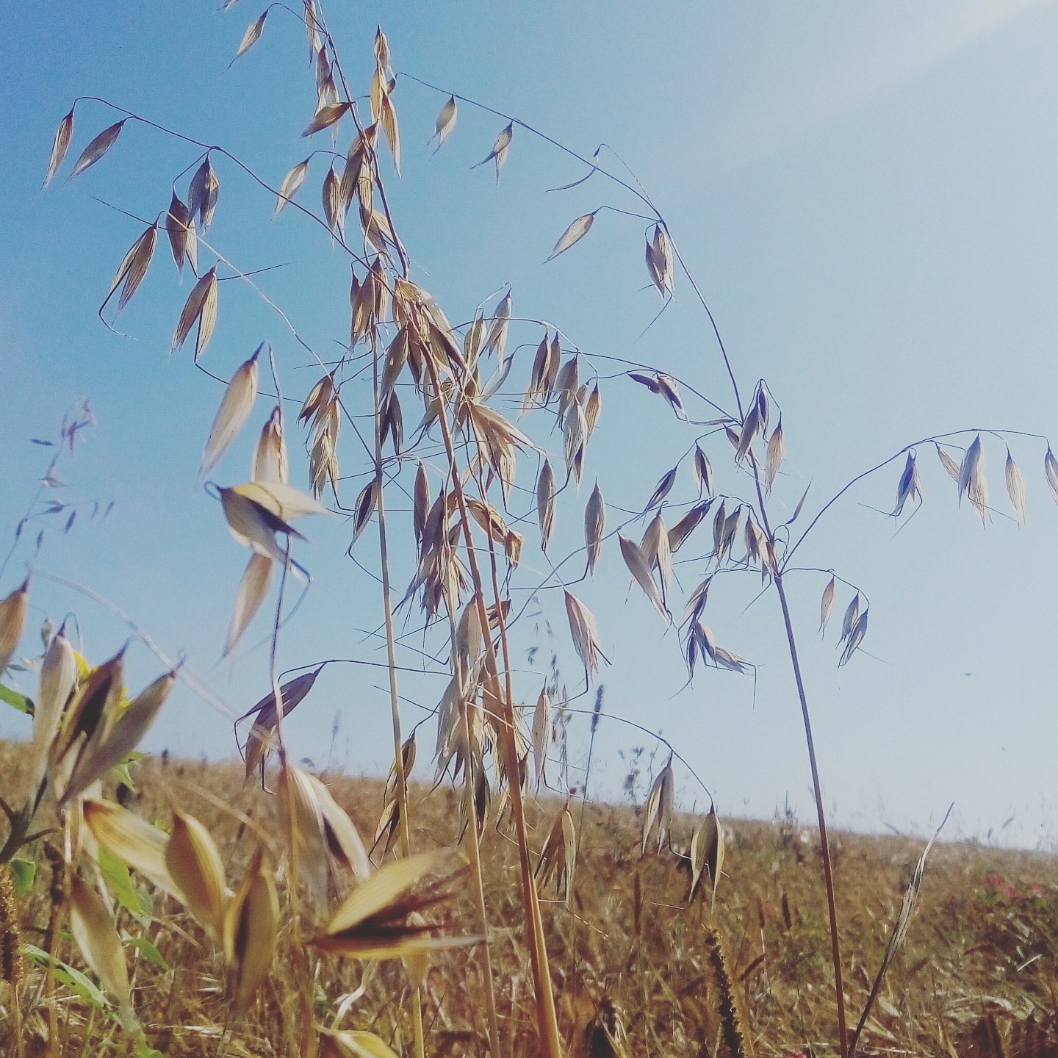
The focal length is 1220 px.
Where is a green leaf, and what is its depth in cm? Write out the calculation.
Position in the image: (67, 976)
Edge pixels: (20, 945), (107, 1004)
Span in the image = √((107 − 20)² + (1004 − 945)²) = 105 px
Real span ≈ 2.2 cm
Distance from the camera = focal length × real span ÷ span in the image = 1220 × 2.2 ÷ 105 = 25.6 cm
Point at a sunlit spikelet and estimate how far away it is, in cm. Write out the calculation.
Position in the image: (51, 699)
Edge pixels: (31, 795), (64, 623)
Span in the image = √((64 − 31)² + (795 − 623)²) = 175 px
Real span ≈ 2.4 cm
Distance from the camera = focal length × real span ÷ span in the image = 1220 × 2.4 ÷ 175 = 16.7 cm
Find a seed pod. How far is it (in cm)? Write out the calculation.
Position in the image: (250, 934)
Edge pixels: (239, 1015), (260, 854)
Span in the image = √((260 − 239)² + (1015 − 854)²) = 162 px
Real span ≈ 2.0 cm
Distance from the camera = focal length × real span ÷ span in the image = 1220 × 2.0 ÷ 162 = 15.1 cm
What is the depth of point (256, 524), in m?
0.154
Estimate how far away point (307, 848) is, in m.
0.158
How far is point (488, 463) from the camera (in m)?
0.277
